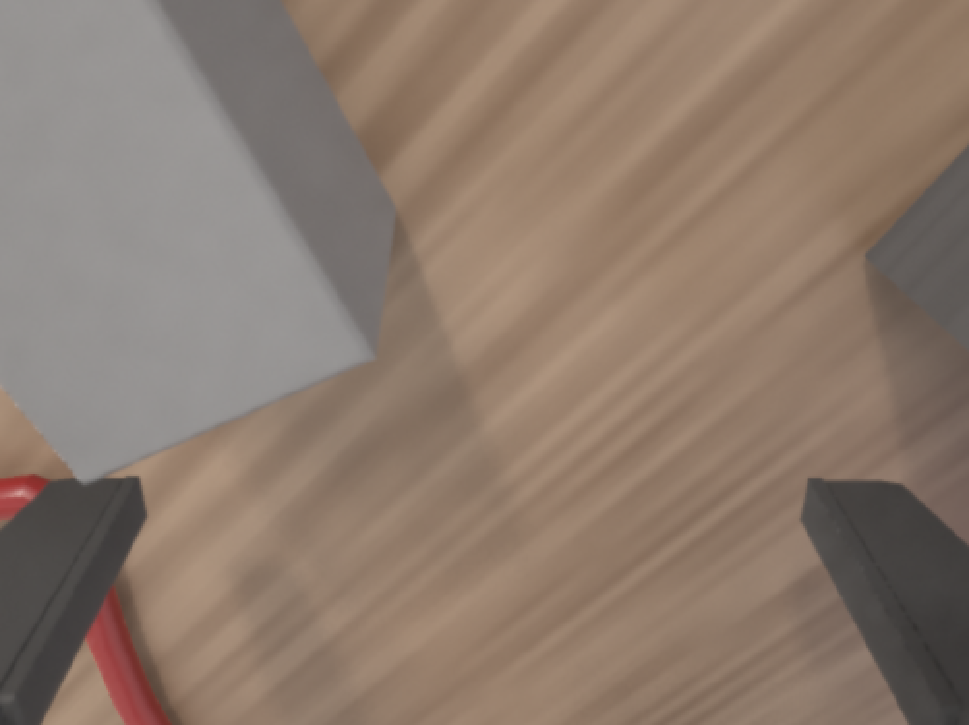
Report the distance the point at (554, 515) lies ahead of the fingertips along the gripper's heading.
Roughly 22 millimetres
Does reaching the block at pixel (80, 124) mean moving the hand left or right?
Left
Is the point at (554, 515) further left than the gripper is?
Nope
